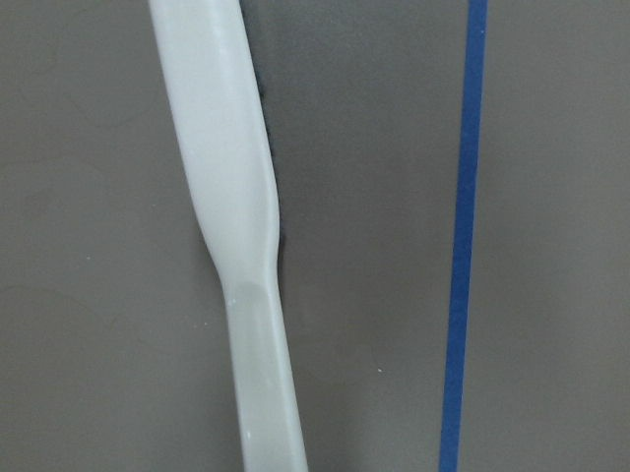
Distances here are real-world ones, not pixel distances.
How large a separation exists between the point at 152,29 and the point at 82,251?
12.9 centimetres

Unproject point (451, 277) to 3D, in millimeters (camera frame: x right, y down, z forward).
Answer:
(74, 24, 251)

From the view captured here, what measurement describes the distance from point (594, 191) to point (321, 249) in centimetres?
15.2

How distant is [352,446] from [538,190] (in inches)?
6.91

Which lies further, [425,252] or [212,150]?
[425,252]

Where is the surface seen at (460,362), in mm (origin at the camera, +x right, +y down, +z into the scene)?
(80, 71, 252)

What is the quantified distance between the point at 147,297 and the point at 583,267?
0.242 metres

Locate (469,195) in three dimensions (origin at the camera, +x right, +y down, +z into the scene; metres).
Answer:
(0.083, -0.022, 0.249)

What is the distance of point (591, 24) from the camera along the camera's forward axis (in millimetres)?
244

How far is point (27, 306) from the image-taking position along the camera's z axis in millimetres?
258

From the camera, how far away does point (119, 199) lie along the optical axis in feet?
0.834

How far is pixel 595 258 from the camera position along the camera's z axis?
0.249 m

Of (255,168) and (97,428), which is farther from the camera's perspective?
(97,428)

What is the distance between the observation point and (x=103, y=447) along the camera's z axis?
0.851ft

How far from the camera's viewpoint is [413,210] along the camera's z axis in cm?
25.0

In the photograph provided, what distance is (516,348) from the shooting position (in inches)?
9.89

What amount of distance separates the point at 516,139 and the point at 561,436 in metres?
0.167

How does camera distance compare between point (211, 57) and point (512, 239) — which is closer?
point (211, 57)

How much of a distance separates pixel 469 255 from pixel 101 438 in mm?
232

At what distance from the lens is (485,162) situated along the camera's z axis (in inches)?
9.77

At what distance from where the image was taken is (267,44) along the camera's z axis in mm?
249
